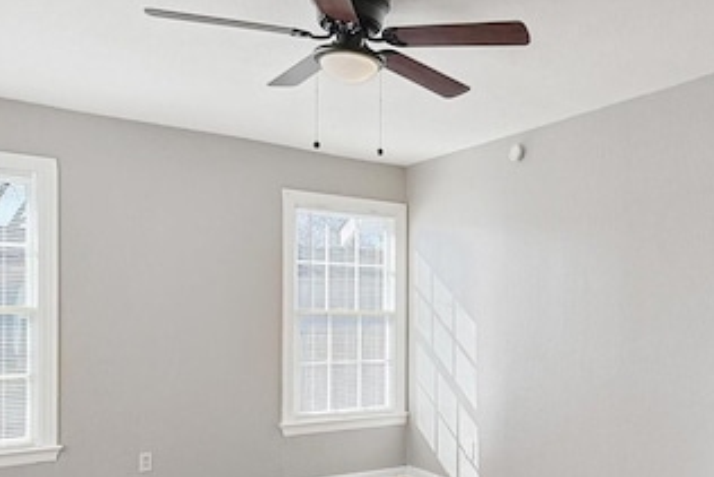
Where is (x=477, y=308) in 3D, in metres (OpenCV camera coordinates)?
(0.89, 0.51, 4.98)

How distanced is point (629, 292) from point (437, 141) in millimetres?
1924

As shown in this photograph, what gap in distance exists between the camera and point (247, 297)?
17.2 ft

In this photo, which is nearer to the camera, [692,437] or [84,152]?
[692,437]

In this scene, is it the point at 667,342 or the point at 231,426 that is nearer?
the point at 667,342

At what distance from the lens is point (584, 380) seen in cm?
398

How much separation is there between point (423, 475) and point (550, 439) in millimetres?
1563

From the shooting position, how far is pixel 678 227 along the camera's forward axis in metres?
3.43

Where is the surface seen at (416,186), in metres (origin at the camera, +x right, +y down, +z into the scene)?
(0.52, -0.42, 5.80)

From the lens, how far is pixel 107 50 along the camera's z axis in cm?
371

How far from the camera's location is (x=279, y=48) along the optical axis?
353 centimetres

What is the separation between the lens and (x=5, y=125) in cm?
466

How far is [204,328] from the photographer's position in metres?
5.07

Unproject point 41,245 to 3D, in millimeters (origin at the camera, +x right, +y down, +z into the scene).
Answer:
(-1854, 70, 4656)

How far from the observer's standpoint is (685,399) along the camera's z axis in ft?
10.8

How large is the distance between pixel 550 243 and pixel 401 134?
4.31 ft

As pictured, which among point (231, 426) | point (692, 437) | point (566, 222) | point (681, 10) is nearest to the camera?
point (681, 10)

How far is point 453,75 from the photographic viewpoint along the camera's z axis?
3.67 meters

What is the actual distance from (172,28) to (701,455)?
126 inches

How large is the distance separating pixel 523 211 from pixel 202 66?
211 cm

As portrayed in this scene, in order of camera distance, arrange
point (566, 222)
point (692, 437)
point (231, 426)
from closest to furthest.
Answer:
point (692, 437) → point (566, 222) → point (231, 426)

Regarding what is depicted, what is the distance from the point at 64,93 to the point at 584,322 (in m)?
3.30

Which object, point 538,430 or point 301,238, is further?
point 301,238
